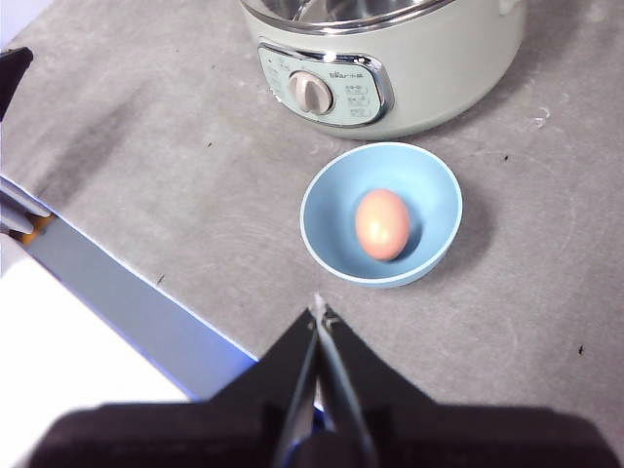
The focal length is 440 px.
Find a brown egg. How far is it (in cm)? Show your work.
Pixel: (382, 218)
Opposite edges: (382, 189), (382, 259)
Apparent span = 259 - 189 = 70 px
Real span: about 5.7 cm
Depth = focal length * real span / apparent span = 440 * 5.7 / 70 = 35.8 cm
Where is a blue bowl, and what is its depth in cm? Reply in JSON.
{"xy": [402, 168], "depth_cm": 36.2}
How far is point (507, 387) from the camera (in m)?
0.30
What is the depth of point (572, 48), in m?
0.41
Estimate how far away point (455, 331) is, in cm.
32.5
